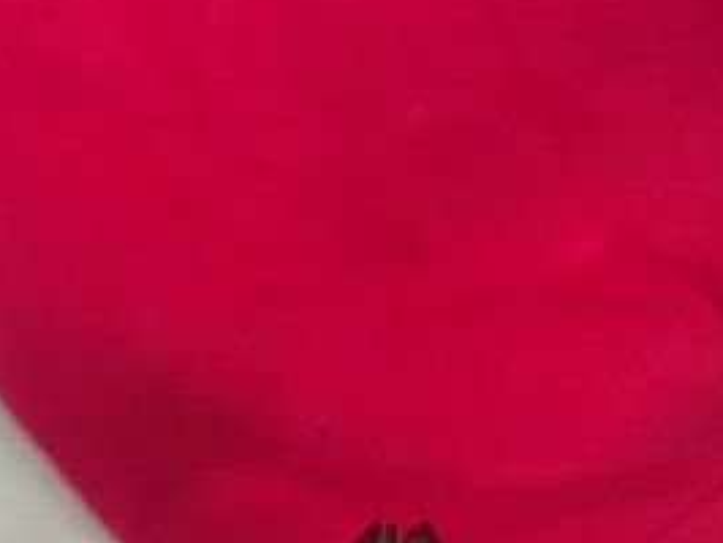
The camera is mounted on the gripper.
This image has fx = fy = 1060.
[request] Tell me if the surface at (x=25, y=142) is beyond 10 cm from the camera.
[reply] yes
[request] What's the distance to the surface at (x=501, y=115) from the camera position (cm)?
[reply] 20.7
[request] How far away from the viewer does the surface at (x=678, y=329) sit (cm)?
[reply] 22.1
[request] I want to know how far the surface at (x=501, y=115) is from the surface at (x=678, y=329). I need it in cm.
[reply] 5.9
[request] What's the range from the camera to the surface at (x=145, y=471) (cm)?
[reply] 19.4
[request] Now find how far the surface at (x=145, y=471) is from the surface at (x=77, y=305). I need it in cm.
[reply] 3.3
[request] Estimate depth: the surface at (x=33, y=473). I need it in cm.
[reply] 19.1
